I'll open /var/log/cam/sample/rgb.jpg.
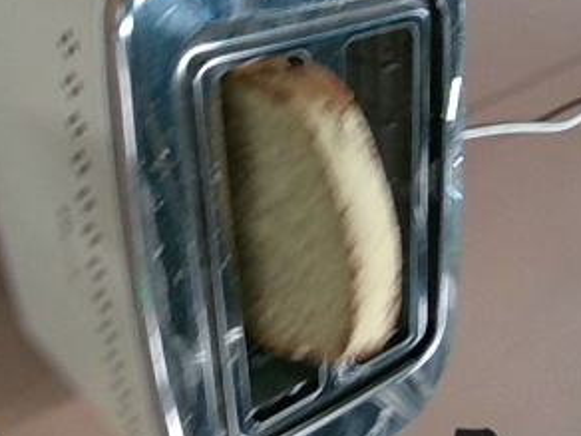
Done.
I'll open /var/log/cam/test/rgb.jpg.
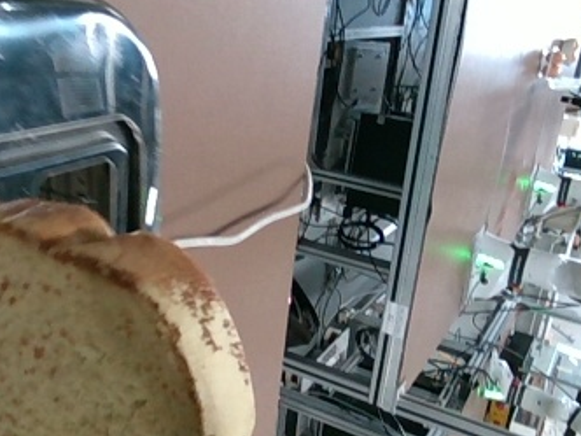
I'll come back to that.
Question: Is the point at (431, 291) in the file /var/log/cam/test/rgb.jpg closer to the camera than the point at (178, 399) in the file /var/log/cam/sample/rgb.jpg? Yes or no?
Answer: no

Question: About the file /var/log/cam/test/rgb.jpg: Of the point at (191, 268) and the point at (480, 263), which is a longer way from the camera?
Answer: point at (480, 263)

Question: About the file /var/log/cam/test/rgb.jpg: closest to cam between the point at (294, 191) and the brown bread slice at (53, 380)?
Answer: brown bread slice at (53, 380)

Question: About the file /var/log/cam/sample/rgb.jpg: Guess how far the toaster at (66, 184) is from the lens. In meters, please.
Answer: 0.27

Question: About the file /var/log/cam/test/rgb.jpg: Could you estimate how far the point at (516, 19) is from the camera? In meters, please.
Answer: 1.70

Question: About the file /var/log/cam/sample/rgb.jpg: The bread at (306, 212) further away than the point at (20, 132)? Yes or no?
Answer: no

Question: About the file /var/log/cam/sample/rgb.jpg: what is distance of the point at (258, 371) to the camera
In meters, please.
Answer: 0.30

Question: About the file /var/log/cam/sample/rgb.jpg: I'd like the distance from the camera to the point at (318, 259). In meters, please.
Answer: 0.25

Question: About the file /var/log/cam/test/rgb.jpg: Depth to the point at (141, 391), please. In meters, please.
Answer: 0.15

